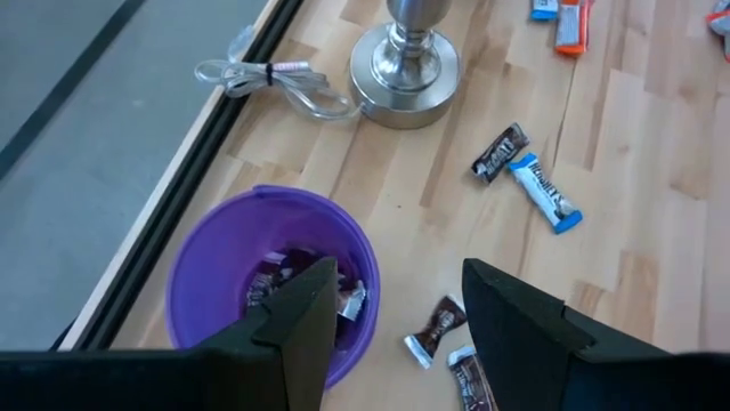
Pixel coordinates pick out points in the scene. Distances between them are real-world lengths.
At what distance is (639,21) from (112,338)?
0.727 metres

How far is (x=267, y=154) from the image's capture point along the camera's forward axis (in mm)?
410

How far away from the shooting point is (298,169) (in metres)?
0.405

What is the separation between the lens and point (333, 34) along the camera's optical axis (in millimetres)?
464

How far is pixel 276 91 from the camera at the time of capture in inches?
17.09

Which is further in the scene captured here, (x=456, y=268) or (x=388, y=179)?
(x=388, y=179)

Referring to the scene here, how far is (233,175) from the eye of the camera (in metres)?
0.400

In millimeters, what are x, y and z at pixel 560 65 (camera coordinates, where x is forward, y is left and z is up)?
(465, -244, 182)

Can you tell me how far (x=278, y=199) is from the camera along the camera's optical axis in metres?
0.281

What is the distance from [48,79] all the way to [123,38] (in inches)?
12.46

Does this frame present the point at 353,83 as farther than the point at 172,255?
Yes

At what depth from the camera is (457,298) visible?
0.368 m

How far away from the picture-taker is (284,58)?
449mm

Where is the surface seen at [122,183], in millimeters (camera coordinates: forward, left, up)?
(1269, 851, 90)

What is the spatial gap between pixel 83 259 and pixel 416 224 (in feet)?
4.150

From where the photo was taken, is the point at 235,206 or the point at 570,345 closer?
the point at 570,345

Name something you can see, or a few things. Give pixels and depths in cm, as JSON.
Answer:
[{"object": "brown bar", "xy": [500, 152], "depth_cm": 40.7}, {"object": "blue-and-white bar", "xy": [545, 191], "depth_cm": 39.3}, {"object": "purple basket", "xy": [217, 257], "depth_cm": 29.9}]
